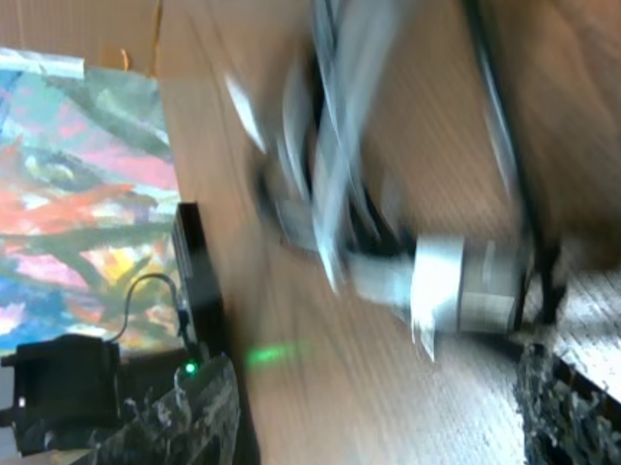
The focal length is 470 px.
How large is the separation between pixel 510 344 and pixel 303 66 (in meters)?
0.21

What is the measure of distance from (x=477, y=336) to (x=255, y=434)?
295mm

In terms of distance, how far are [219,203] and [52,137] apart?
57.8cm

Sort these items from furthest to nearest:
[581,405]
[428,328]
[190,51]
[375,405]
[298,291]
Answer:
[190,51]
[298,291]
[375,405]
[428,328]
[581,405]

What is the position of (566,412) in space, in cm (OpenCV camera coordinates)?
(3.9, 2.8, 6.8)

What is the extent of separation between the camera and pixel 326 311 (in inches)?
11.15

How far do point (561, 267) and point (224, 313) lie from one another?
0.39 metres

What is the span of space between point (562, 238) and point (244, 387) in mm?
357

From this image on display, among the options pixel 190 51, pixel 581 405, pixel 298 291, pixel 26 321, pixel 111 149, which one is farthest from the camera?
pixel 26 321

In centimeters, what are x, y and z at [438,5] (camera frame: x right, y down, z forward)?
(5.2, -9.3, 18.3)

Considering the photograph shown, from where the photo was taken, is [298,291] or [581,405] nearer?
[581,405]

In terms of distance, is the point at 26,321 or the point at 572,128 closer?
the point at 572,128

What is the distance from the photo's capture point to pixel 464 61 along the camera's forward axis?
171 mm

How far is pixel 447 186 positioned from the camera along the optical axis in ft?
0.60

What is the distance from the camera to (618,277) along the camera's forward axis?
0.12 m

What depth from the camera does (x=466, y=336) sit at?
0.18 meters

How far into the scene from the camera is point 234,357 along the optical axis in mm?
456

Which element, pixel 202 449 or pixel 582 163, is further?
pixel 582 163

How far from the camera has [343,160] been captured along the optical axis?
0.807 feet

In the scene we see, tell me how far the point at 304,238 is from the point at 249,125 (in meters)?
0.14

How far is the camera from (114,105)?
88.5 cm

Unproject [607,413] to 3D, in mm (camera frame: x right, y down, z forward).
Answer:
(41, 25, 61)

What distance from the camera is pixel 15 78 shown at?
796 millimetres
